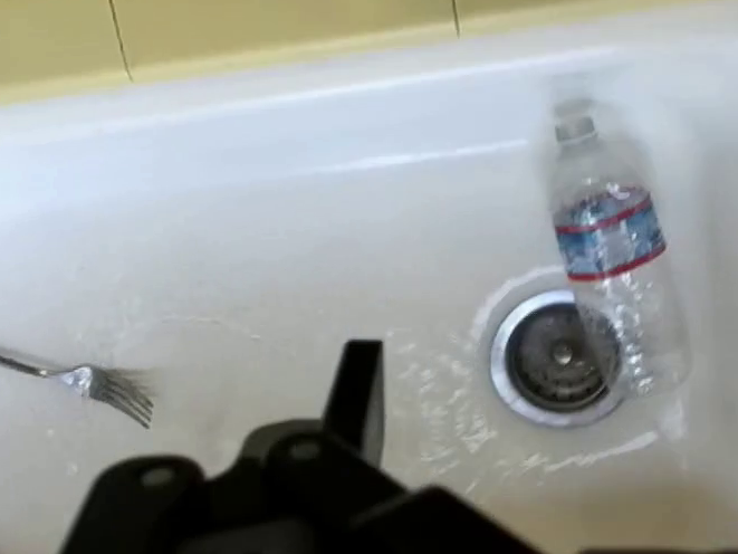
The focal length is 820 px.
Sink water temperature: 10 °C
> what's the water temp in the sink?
10 °C
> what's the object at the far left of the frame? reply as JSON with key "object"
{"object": "fork"}
> Depth-wise, the white sink at pixel <260, 213> or the point at <6, 504>: which comes first?
The white sink at pixel <260, 213>.
> Depth ordering question: the point at <113, 426> in front of the point at <575, 44> relative to the camera?
Nope.
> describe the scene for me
A wrist or gripper camera looks down into a white sink, with dark gripper parts at the bottom of the frame. A metal fork lies on the left, and a clear plastic bottle with a blue and red label lies on the right, partly over the metal drain. Yellow tiles run along the top edge.
